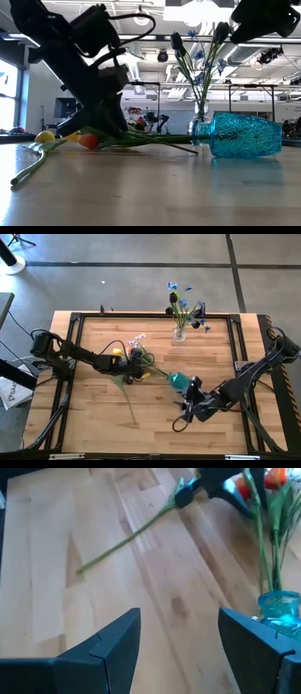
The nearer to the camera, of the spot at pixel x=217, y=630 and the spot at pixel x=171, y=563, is the spot at pixel x=217, y=630.
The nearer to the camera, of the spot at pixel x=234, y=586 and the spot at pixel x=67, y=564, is the spot at pixel x=234, y=586.
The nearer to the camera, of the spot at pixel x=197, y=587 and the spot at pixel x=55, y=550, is the spot at pixel x=197, y=587.
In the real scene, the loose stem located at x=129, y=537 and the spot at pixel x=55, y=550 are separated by one hundred thirty millimetres, point to point.
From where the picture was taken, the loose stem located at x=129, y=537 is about three hundred fifty-four millimetres away.
